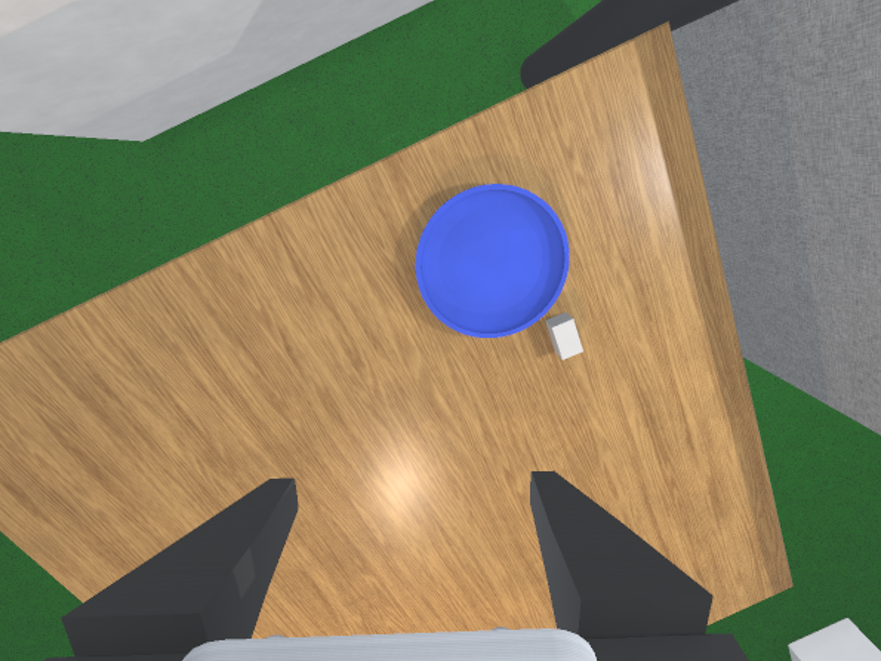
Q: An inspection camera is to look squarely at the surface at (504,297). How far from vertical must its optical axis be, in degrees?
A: 0
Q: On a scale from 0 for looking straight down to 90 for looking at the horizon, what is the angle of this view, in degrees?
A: 22
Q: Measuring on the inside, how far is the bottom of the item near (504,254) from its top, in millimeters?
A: 13
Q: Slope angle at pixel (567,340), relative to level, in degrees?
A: 0
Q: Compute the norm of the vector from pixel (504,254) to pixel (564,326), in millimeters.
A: 95
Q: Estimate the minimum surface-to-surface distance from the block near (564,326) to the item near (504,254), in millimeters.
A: 13
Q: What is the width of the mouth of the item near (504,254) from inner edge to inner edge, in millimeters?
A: 138
